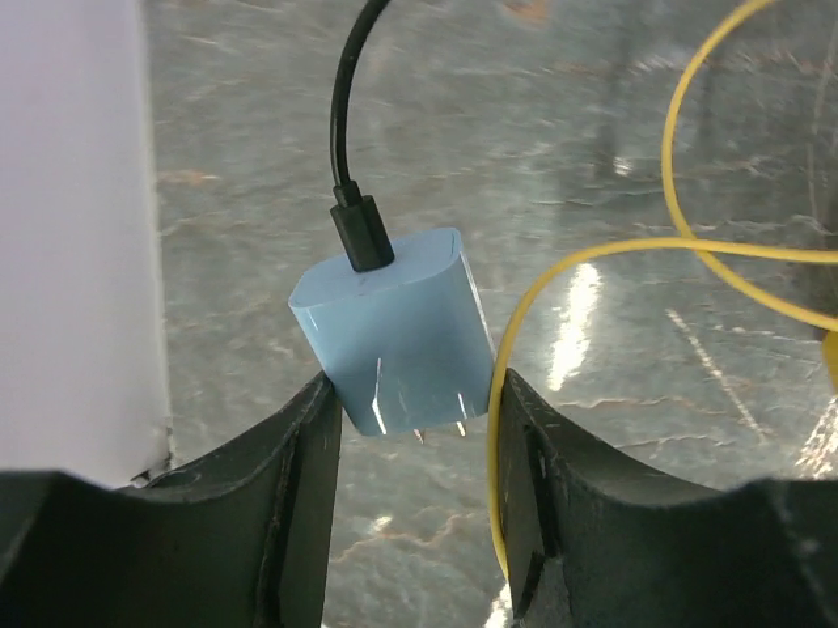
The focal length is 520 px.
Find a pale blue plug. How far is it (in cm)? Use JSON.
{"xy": [397, 334], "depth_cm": 11.9}
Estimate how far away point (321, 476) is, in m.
0.115
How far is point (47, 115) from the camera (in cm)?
35.3
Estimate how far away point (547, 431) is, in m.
0.096
